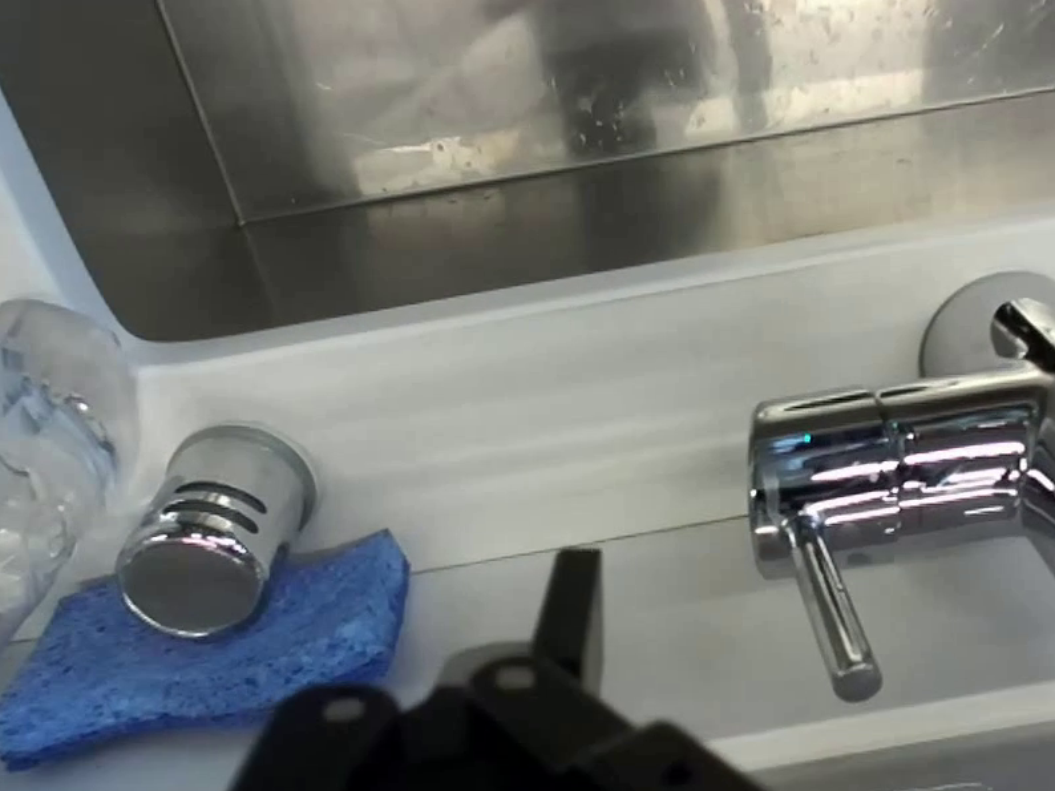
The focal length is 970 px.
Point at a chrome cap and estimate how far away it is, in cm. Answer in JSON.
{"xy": [218, 532], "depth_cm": 26.8}
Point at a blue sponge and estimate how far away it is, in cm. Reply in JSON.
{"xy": [338, 625], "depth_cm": 27.9}
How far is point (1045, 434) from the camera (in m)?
0.248
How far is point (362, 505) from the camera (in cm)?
32.8
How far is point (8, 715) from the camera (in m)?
0.270
